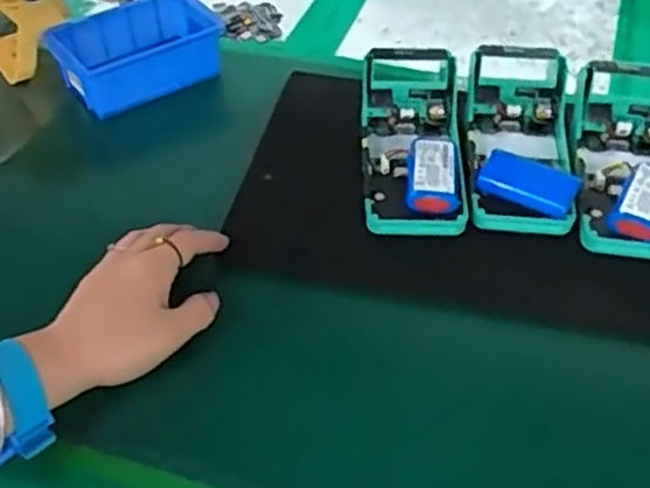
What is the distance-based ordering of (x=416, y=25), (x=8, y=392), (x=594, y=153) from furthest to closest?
(x=416, y=25)
(x=594, y=153)
(x=8, y=392)

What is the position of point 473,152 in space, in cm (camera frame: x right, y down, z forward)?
(11.6, -7.2, 60.1)

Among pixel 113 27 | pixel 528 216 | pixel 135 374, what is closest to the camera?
pixel 135 374

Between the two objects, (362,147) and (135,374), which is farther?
(362,147)

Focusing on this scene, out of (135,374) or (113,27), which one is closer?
(135,374)

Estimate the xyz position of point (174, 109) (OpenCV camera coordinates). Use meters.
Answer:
(-0.144, -0.129, 0.724)

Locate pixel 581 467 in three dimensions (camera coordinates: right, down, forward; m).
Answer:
(0.250, 0.218, 0.760)

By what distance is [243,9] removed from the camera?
83.9 centimetres

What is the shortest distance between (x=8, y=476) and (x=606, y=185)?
458 millimetres

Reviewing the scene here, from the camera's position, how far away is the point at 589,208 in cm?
56.6

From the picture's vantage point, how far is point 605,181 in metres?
0.588

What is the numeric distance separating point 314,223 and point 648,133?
0.916ft

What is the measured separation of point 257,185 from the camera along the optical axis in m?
0.603

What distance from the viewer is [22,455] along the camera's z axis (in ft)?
1.408

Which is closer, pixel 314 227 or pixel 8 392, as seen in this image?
pixel 8 392

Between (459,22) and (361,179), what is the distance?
1.074 ft

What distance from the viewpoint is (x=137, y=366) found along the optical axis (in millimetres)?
469

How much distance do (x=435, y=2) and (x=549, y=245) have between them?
0.402m

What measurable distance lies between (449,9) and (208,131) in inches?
12.23

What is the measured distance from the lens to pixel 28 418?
427 mm

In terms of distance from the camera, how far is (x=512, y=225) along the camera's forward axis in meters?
0.562

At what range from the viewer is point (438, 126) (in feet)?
2.099

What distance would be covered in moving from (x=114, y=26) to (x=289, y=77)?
0.173 m
